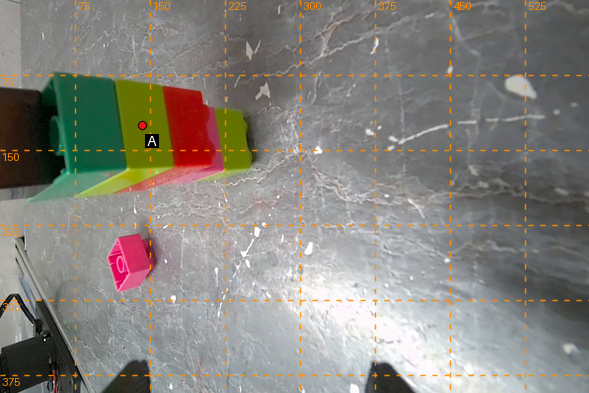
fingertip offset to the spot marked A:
0.05 m left / 0.05 m up / 0.06 m forward
